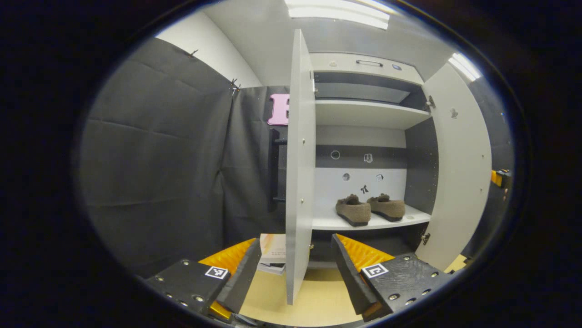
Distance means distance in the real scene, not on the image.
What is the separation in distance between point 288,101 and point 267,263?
1.356 meters

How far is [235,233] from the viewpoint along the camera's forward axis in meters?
1.050

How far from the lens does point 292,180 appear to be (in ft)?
0.627

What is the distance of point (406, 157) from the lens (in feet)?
2.033

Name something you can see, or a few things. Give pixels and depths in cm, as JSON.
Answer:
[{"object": "low shelf", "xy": [409, 217], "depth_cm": 39.3}, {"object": "shoe cabinet", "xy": [363, 64], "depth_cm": 40.8}]

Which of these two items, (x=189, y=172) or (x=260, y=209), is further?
(x=260, y=209)

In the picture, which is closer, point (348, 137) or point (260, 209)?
point (348, 137)

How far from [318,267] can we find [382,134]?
0.768 m

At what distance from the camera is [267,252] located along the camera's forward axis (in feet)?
2.299

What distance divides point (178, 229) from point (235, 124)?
100.6cm

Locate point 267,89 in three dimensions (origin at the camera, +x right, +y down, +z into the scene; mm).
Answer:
(-234, -794, 1150)

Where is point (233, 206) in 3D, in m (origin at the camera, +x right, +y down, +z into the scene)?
(-0.471, 0.368, 1.059)

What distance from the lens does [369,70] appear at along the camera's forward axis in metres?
0.406

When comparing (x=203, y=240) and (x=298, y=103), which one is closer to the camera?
(x=298, y=103)

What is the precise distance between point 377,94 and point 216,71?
48.54 inches

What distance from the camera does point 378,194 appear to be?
65.5cm

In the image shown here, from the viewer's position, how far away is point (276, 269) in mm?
643

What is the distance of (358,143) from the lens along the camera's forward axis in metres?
0.682
